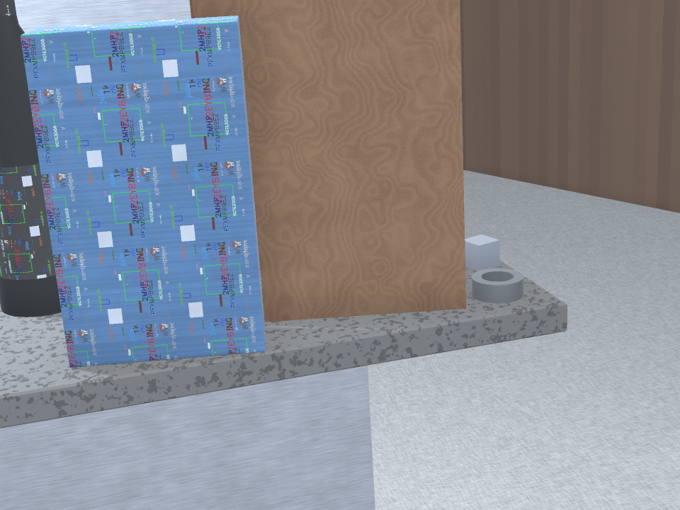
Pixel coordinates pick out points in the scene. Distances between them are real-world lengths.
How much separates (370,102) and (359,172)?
0.215 feet

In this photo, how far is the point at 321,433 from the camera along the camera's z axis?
1.772m

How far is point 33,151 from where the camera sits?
38.91 inches

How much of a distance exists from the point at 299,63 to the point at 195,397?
901mm

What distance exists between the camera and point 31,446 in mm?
1631

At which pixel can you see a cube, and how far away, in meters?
[482, 252], 1.084 meters

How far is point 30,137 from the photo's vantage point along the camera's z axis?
984 mm

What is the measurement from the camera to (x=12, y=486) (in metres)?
1.640

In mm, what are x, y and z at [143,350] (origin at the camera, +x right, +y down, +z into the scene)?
(-174, 84, 902)

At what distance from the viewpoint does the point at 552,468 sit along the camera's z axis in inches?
99.42

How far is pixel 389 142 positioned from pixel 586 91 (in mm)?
4145

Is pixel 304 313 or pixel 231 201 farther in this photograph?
pixel 304 313

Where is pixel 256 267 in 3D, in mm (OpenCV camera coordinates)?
(-73, 11, 887)

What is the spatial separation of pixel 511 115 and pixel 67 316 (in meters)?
4.602

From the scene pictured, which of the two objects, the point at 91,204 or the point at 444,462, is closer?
the point at 91,204

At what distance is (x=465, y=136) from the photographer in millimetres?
5583

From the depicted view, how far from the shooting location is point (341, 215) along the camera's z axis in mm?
953

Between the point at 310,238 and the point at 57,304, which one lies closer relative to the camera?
the point at 310,238
